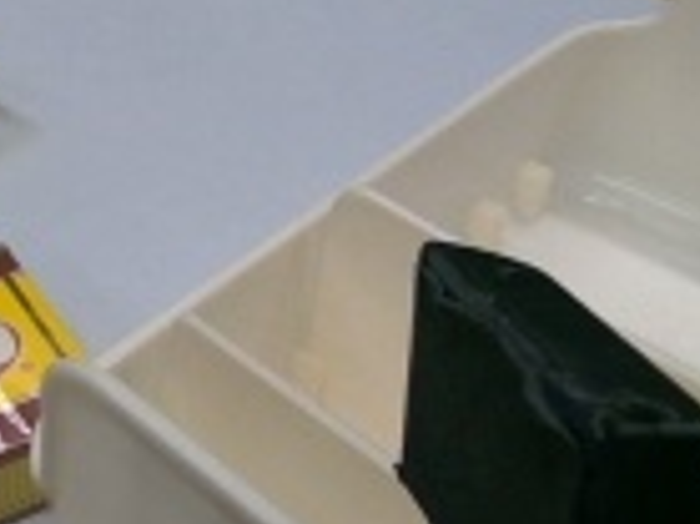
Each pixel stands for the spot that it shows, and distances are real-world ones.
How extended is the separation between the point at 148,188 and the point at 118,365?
0.131 meters

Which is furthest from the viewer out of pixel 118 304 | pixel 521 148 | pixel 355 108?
pixel 355 108

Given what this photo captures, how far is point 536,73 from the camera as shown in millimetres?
298

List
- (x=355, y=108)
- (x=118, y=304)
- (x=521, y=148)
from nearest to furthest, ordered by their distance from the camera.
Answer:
1. (x=118, y=304)
2. (x=521, y=148)
3. (x=355, y=108)

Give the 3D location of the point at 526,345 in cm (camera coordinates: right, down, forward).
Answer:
(1.3, 0.6, 8.7)

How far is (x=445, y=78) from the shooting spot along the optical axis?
0.383 m

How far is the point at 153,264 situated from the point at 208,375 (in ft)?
0.339

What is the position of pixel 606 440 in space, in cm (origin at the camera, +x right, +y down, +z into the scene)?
(1.6, 1.1, 7.5)

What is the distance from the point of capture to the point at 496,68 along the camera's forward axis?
1.283ft

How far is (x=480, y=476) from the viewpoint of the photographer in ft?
0.299

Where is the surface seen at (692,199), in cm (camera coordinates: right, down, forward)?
(9.0, -1.7, 32.6)

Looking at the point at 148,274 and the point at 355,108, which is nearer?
the point at 148,274

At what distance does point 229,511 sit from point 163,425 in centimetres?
1.3

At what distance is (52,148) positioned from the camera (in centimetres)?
32.0

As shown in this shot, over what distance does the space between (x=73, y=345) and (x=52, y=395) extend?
0.086 m

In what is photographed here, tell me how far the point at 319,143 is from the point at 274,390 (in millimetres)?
172

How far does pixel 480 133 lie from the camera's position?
0.931 ft

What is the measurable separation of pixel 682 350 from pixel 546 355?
0.223 m

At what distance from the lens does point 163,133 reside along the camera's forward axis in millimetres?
335

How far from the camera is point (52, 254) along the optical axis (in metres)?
0.286

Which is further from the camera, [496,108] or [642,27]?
[642,27]

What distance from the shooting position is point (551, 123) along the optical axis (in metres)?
0.317
